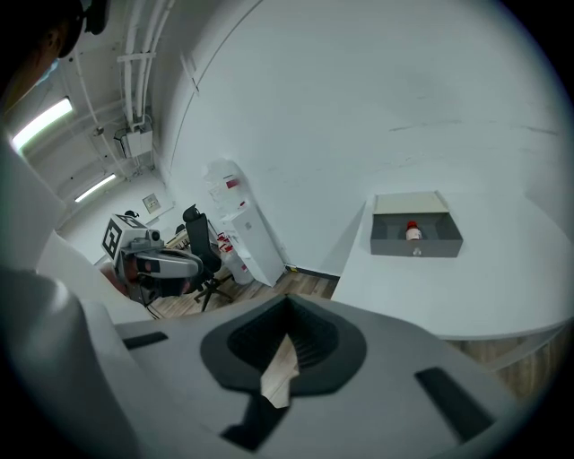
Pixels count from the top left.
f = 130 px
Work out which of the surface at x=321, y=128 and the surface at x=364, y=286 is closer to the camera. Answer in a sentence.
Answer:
The surface at x=364, y=286 is nearer.
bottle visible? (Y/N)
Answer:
Y
